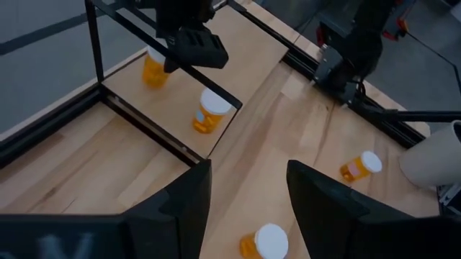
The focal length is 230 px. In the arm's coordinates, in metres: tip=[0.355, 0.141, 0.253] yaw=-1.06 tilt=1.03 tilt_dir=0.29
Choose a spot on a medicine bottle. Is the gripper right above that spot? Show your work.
Medicine bottle: at (153, 68)
Spot straight below the gripper: (172, 258)
Gap right in the image: about -0.080 m
Gap up in the image: about 0.230 m
Image right, in the arm's axes = (cos(yaw), sin(yaw)) = (cos(-1.06), sin(-1.06)) = (0.489, -0.872)
Image up, in the arm's axes = (-sin(yaw), cos(yaw)) = (0.872, 0.489)
Move = gap right * image right + gap up * image up = -0.080 * (0.489, -0.872) + 0.230 * (0.872, 0.489) = (0.161, 0.182) m
New position = tip + move = (0.355, 0.141) + (0.161, 0.182) = (0.516, 0.323) m
Length of the move = sqrt(0.161^2 + 0.182^2) = 0.243 m
Lined up (within 0.02 m)? 0.243 >= 0.02, so no
